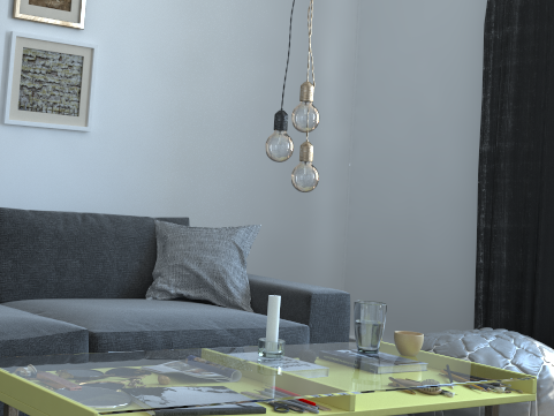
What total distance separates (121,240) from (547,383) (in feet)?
5.76

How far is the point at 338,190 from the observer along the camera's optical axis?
5630 millimetres

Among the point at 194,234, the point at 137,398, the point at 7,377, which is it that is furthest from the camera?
the point at 137,398

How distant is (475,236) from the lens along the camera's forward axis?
5.01 m

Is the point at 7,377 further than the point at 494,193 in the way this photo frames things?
No

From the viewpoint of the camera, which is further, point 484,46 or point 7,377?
point 484,46

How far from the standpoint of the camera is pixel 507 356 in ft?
12.6

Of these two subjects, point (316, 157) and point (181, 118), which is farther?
point (316, 157)

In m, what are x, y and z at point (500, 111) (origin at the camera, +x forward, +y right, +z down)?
(4.71, 1.02, -0.45)

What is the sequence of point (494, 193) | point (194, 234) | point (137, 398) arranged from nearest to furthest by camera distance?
point (194, 234) < point (494, 193) < point (137, 398)

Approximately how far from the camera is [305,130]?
8.62ft

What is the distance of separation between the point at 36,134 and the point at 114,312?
1.19m

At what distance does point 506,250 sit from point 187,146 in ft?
5.15

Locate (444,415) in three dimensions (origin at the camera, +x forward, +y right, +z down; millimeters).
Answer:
(3848, 602, 745)

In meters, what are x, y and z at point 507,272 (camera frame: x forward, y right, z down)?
(4.67, 1.02, 0.28)

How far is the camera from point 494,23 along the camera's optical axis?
4.77m

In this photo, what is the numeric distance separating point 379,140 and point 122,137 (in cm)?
150

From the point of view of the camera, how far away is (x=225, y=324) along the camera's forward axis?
12.3 ft

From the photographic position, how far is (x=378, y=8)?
18.2 ft

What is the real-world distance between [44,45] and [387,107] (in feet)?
6.39

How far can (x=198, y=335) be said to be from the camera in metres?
3.61

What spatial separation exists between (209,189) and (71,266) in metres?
1.13

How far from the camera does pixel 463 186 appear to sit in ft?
16.6
